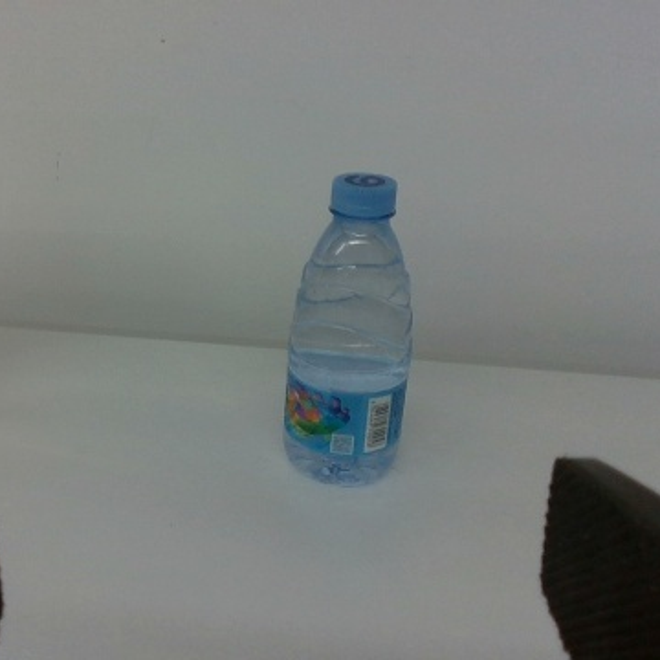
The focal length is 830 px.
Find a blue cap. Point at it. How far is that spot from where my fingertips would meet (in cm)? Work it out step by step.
Where the fingertips would meet: pixel (279, 557), depth ≈ 11.9 cm
Blue cap: pixel (362, 191), depth ≈ 42.5 cm
Forward = object depth - fingertip depth = 42.5 - 11.9 = 30.6 cm
Right of the fingertips ≈ 6.1 cm
Down from the fingertips ≈ -10.5 cm
Total distance = sqrt(forward^2 + right^2 + down^2) = sqrt(30.6^2 + 6.1^2 + (-10.5)^2) = 32.9 cm
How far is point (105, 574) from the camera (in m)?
0.395
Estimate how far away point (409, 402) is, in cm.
56.3
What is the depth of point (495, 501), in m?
0.465
